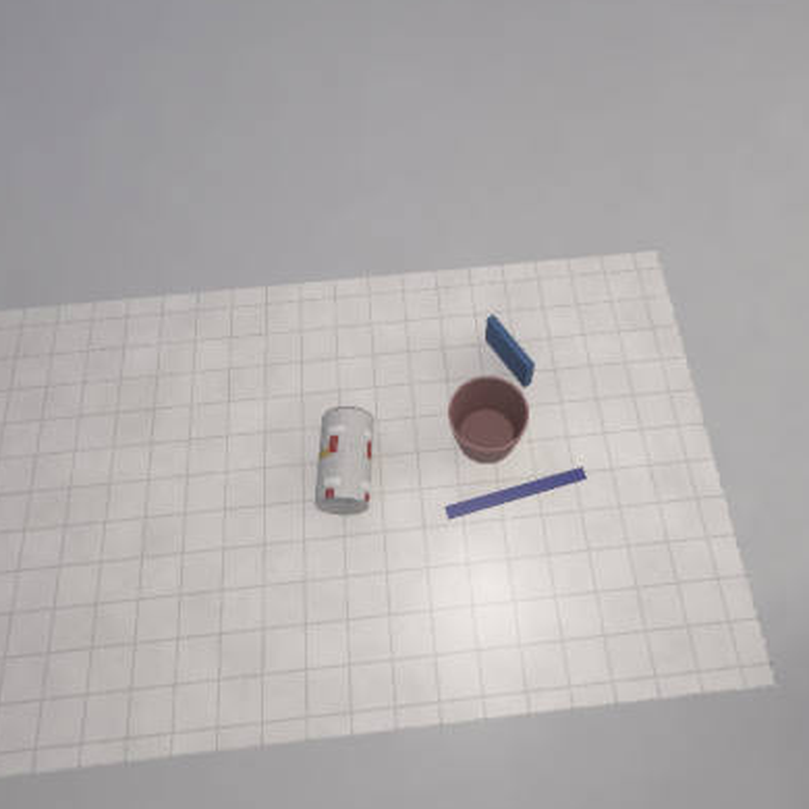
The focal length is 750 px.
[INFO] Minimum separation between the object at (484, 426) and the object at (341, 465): 10.0 cm
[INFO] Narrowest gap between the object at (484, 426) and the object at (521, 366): 3.8 cm
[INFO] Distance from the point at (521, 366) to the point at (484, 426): 9.3 cm
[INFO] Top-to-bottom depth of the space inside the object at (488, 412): 7.6 cm
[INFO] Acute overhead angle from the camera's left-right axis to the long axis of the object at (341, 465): 88 deg
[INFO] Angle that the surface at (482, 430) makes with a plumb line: 90 deg
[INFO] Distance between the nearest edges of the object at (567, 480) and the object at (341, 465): 9.4 cm
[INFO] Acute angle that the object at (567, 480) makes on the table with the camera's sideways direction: 15 deg
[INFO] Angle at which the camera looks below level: 67 deg
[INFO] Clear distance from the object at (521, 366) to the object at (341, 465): 19.4 cm
